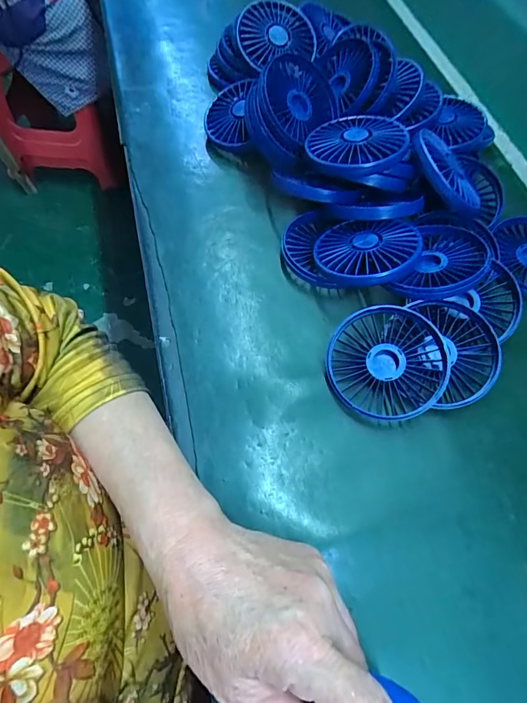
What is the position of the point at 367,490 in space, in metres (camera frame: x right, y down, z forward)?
(0.072, 0.097, 0.280)

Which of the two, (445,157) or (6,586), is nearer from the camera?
(6,586)

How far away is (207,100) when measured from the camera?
0.47 metres

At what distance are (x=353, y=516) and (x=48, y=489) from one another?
188 millimetres

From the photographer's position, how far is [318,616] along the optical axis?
0.17 meters

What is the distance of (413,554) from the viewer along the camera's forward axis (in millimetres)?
266

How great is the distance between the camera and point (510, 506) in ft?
0.92

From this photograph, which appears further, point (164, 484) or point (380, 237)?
point (380, 237)

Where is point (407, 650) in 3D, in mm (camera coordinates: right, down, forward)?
(86, 180, 242)

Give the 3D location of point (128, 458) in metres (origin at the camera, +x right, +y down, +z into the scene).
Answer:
(-0.077, 0.061, 0.230)

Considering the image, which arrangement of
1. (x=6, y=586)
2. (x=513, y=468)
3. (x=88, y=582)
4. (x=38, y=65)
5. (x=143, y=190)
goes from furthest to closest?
1. (x=38, y=65)
2. (x=143, y=190)
3. (x=513, y=468)
4. (x=88, y=582)
5. (x=6, y=586)

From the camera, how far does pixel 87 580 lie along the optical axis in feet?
0.65

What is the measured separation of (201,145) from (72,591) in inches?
16.53

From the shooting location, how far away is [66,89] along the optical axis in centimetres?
101.8

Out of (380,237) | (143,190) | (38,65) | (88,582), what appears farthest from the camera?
(38,65)

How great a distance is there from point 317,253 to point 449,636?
28.7 centimetres

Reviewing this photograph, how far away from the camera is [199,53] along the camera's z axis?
514 mm

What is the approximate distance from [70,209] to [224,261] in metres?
1.11

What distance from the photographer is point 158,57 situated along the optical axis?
0.49 m

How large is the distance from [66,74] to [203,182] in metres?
0.86

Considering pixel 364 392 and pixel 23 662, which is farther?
pixel 364 392

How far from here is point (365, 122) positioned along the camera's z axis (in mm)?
370
